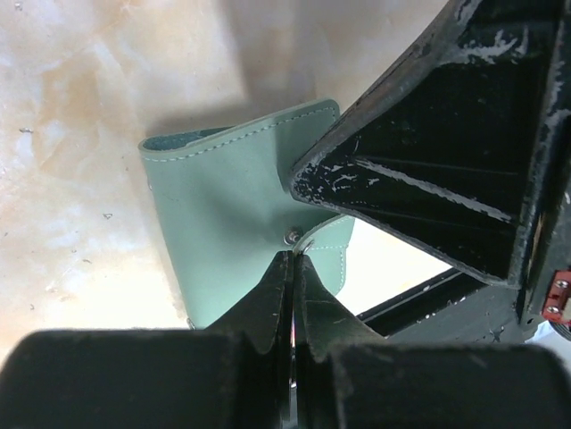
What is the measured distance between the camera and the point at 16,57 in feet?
0.36

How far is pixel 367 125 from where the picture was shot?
10.4 centimetres

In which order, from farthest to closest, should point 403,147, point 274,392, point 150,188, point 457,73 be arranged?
point 150,188
point 403,147
point 457,73
point 274,392

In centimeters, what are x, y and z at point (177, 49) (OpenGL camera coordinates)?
(-3.5, 5.2, -12.3)

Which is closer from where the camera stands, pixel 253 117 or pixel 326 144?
pixel 326 144

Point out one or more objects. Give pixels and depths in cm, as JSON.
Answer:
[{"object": "muted-green folding leather card holder", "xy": [219, 224], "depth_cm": 14.5}]

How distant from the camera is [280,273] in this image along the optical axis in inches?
4.76

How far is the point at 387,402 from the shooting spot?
3.0 centimetres

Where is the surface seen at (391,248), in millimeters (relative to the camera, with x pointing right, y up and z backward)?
(60, -19, -217)

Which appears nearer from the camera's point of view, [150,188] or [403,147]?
[403,147]

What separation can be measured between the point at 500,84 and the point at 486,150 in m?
0.02

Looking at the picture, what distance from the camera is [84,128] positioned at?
0.415 ft

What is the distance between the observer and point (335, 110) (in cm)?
14.2

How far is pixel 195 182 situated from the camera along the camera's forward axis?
0.432 feet

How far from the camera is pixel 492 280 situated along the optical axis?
0.10 metres

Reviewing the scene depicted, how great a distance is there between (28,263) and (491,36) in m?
0.16

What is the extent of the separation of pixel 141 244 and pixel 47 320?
5.3 cm

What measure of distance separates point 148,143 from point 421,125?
87 mm
